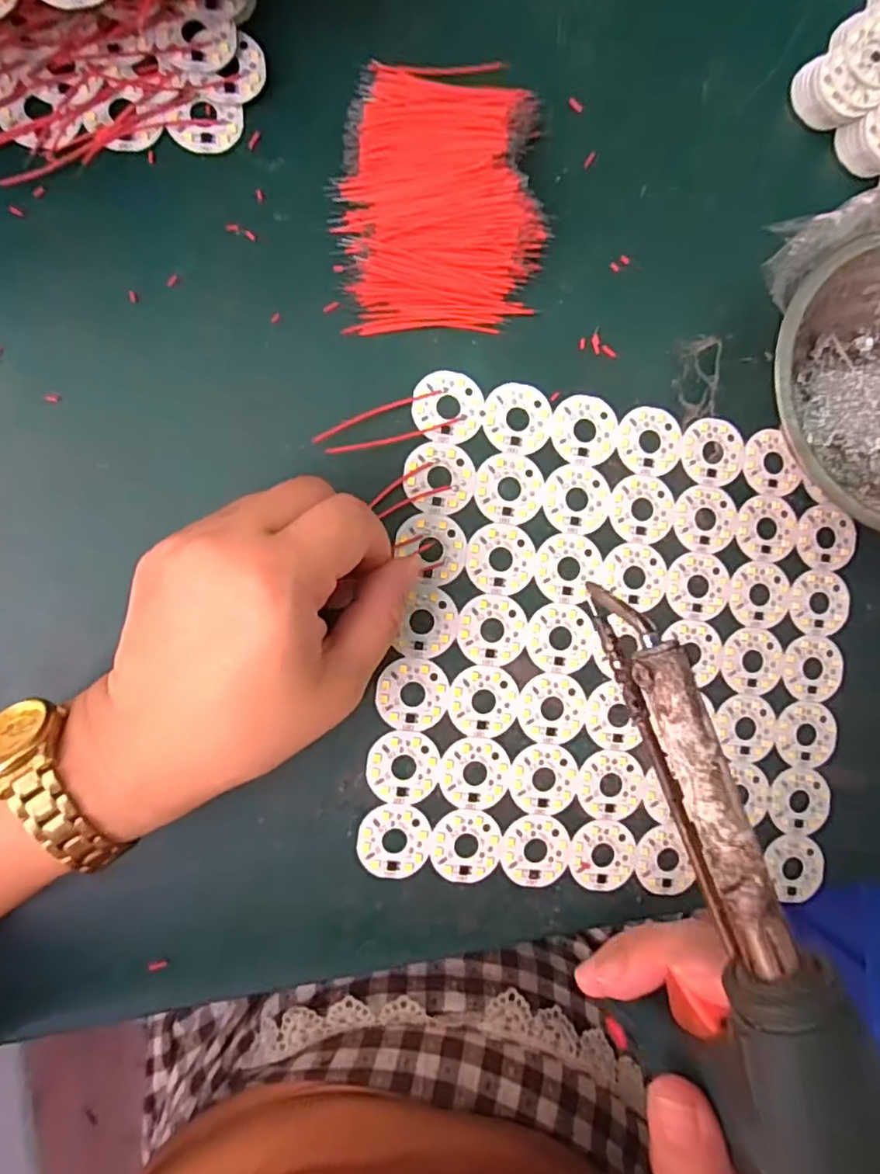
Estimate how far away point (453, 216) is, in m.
0.24
